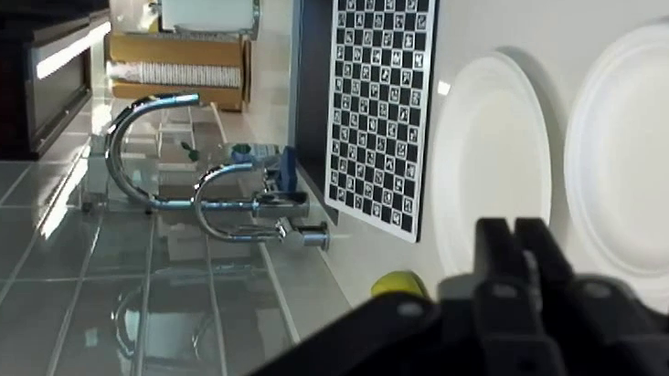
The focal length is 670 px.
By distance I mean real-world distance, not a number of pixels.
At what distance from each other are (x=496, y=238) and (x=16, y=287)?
1.097 metres

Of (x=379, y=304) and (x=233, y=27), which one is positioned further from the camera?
(x=233, y=27)

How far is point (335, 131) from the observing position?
34.50 inches

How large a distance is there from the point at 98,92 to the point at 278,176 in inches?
51.37

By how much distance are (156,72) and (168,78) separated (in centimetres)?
4.3

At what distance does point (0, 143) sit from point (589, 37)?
173.3 cm

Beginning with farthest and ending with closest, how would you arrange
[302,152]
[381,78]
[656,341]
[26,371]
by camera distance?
[302,152], [26,371], [381,78], [656,341]

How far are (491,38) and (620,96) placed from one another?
0.201 meters

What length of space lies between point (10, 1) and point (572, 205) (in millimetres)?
3494

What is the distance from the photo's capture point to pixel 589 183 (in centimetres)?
42.5

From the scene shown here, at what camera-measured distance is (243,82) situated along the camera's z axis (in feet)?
7.684

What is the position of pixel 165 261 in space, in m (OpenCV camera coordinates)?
(-0.299, 0.132, 1.224)

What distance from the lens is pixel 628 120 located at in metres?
0.396

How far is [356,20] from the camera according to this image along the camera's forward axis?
832 mm

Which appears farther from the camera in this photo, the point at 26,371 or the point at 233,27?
the point at 233,27

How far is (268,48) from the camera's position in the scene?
198.7cm

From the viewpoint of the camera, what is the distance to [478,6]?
0.611 metres

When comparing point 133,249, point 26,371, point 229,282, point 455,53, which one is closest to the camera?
point 455,53

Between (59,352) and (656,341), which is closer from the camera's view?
(656,341)

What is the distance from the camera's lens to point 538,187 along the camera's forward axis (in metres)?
0.491

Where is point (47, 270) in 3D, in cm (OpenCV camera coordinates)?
(-47.8, 13.9, 116.6)

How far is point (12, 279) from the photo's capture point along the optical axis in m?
1.121

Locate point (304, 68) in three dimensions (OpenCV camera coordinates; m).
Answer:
(-0.060, -0.249, 1.413)
